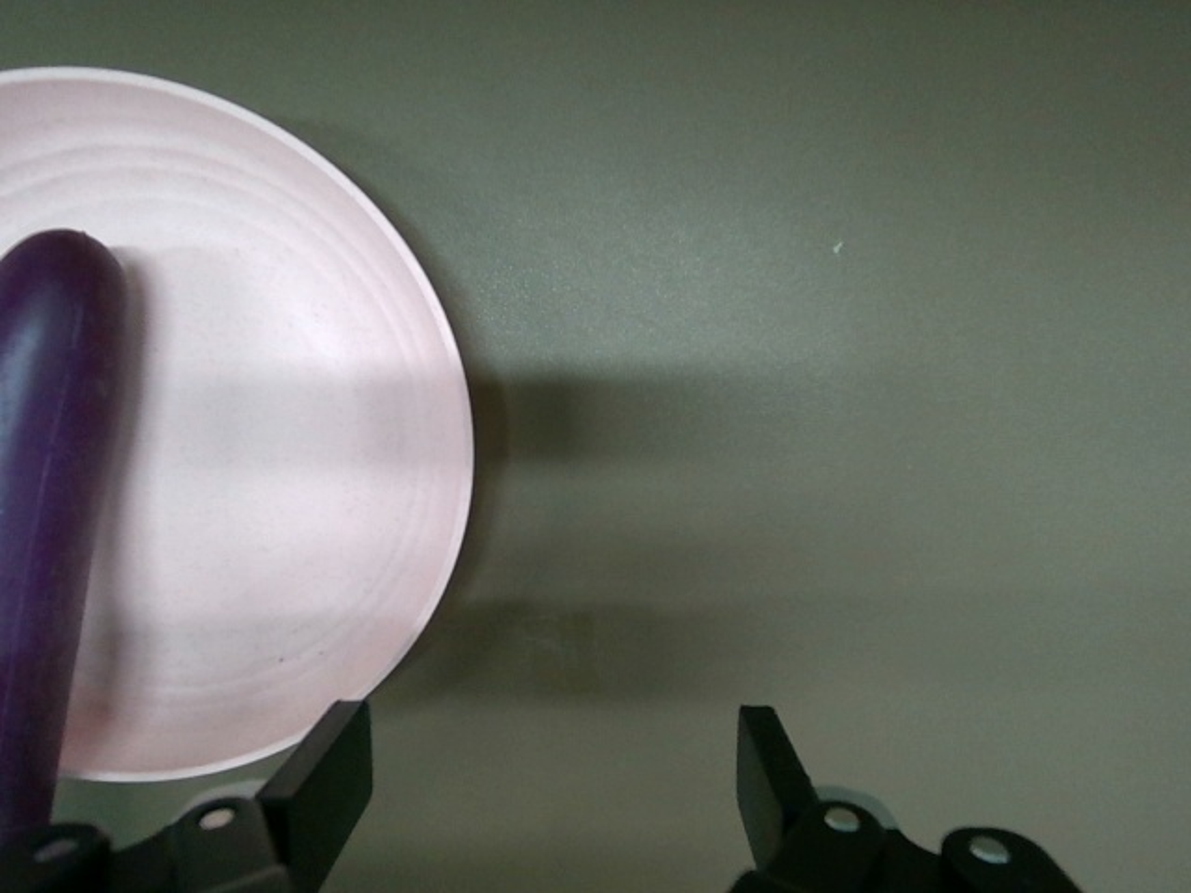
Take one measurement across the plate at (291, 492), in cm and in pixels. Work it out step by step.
Physical span ≈ 18.5 cm
Opposite edges: (206, 94), (285, 746)
Apparent span = √((285 - 206)² + (746 - 94)²) = 657 px
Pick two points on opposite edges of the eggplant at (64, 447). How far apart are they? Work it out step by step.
Physical span ≈ 13.3 cm
Opposite edges: (64, 229), (64, 728)
Apparent span = 728 - 229 = 499 px
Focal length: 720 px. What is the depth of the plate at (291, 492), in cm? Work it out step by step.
Distance = focal length × physical span / apparent span = 720 × 18.5 / 657 = 20.3 cm
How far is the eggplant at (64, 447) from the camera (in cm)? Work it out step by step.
Distance = focal length × physical span / apparent span = 720 × 13.3 / 499 = 19.2 cm
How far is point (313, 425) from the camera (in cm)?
22.2
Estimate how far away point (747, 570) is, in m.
0.239
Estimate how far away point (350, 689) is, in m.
0.216
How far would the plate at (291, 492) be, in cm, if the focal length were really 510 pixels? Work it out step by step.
Distance = focal length × physical span / apparent span = 510 × 18.5 / 657 = 14.4 cm
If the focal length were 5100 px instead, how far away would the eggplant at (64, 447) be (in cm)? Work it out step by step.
Distance = focal length × physical span / apparent span = 5100 × 13.3 / 499 = 135.9 cm
